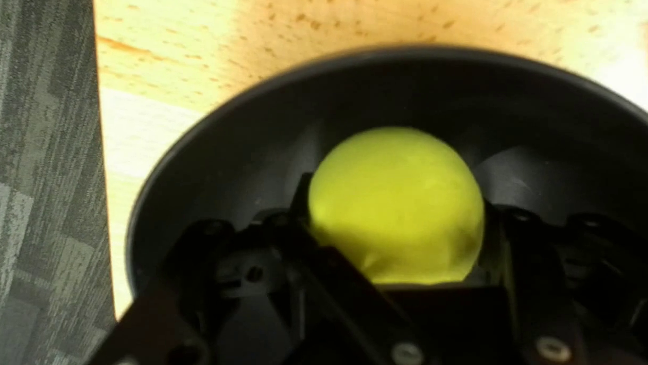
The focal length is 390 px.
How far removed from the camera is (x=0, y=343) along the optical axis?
5.983 ft

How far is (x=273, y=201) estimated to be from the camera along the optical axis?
16.8cm

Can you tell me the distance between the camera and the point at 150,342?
7.6cm

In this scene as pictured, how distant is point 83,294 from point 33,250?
250 mm

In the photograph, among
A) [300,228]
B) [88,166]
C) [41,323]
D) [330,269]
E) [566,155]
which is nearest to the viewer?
[330,269]

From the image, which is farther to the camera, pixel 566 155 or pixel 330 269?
pixel 566 155

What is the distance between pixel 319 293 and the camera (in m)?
0.085

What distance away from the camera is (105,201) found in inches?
50.69

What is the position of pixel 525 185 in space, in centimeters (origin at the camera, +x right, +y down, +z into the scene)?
(8.1, 0.1, 15.7)

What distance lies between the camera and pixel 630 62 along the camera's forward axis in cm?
13.1

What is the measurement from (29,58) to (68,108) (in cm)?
15.3

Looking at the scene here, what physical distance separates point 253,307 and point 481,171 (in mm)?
110

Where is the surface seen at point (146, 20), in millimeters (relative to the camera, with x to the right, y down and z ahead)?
(-63, -58, 139)

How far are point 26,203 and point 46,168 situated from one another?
7.89 inches

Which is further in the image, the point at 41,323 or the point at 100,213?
the point at 41,323

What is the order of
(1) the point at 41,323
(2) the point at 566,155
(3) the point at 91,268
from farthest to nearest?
(1) the point at 41,323 > (3) the point at 91,268 > (2) the point at 566,155

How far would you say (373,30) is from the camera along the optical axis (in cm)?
13.3

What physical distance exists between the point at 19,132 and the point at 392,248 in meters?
1.441

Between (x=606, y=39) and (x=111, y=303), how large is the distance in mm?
1812

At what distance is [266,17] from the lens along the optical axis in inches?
5.29

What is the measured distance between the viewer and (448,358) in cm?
7.6

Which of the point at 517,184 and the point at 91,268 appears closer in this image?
the point at 517,184

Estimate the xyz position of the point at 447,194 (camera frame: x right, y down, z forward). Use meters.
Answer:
(0.039, 0.004, 0.123)
